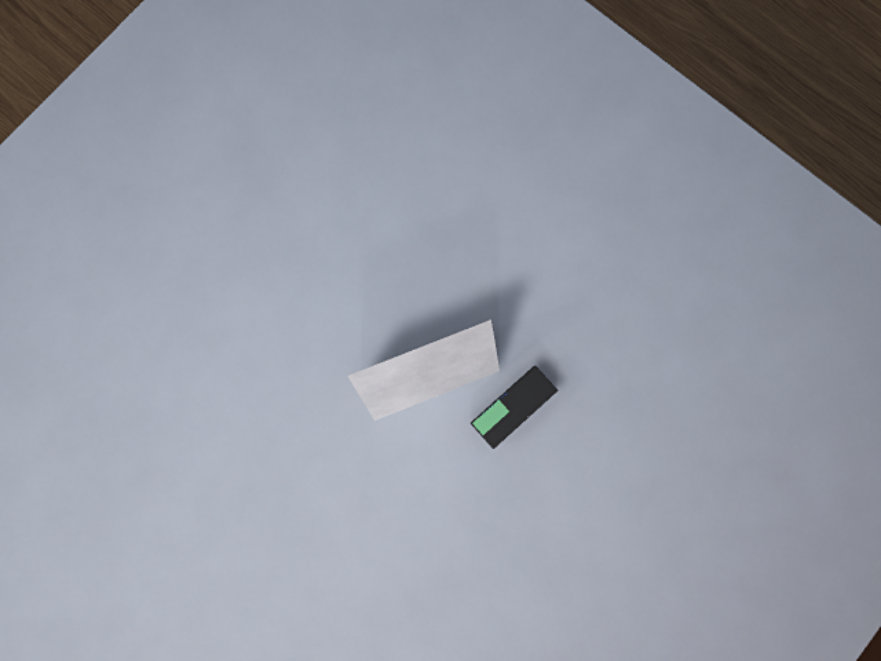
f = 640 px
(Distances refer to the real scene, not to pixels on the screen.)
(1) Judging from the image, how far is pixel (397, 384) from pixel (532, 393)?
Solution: 4.2 inches
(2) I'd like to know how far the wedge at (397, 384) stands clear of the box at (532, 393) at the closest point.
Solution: 0.6 inches
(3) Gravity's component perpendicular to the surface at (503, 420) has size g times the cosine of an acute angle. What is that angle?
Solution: 0°
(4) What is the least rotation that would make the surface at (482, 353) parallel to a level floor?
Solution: 65°
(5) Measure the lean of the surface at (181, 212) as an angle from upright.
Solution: 90°
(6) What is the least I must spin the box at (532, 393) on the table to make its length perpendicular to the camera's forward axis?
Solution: 41°
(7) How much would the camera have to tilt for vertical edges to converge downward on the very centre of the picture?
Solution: 8°
